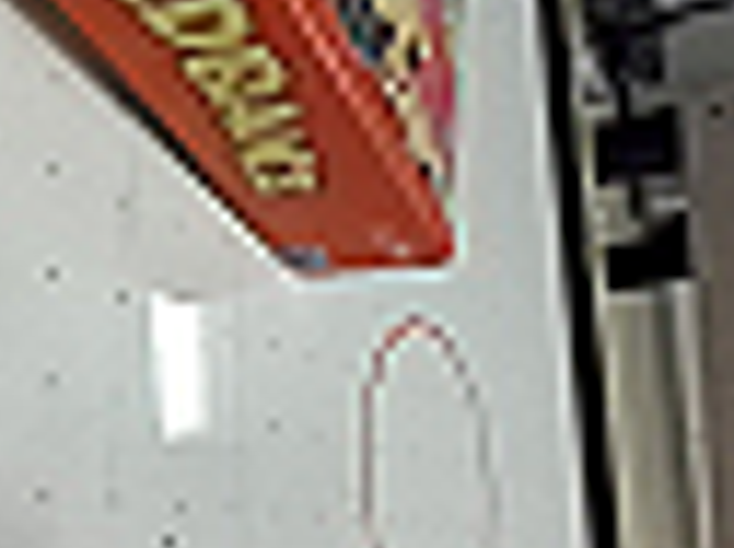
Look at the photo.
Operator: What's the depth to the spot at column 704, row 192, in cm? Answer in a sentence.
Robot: The spot at column 704, row 192 lies at roughly 200.9cm from the camera.
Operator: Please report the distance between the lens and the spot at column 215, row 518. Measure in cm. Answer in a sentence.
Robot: Looking through the camera, the spot at column 215, row 518 is about 28.1cm away.
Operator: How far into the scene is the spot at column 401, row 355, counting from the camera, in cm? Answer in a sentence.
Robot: The z-distance from the camera to the spot at column 401, row 355 is 40.7cm.
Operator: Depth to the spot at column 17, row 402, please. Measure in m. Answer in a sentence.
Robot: The estimated depth of the spot at column 17, row 402 from the camera is 0.218m.
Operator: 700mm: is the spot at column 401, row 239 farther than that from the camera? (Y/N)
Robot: N
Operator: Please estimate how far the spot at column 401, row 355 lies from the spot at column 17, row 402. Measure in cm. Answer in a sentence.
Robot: The spot at column 17, row 402 lies at a distance from the spot at column 401, row 355 of about 20.8cm.
